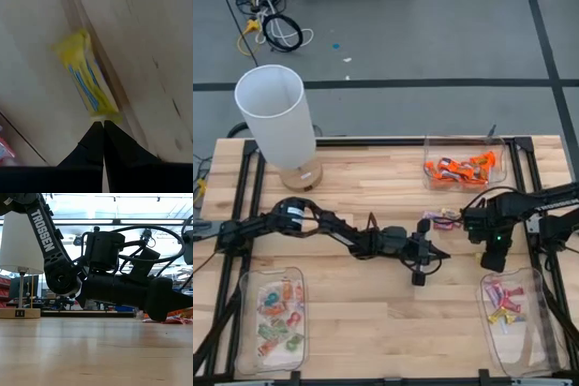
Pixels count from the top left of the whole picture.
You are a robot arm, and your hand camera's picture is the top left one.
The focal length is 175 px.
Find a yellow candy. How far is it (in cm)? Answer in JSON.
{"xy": [88, 83], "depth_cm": 10.1}
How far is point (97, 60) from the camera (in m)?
0.099
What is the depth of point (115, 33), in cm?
8.9
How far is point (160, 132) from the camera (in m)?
0.113
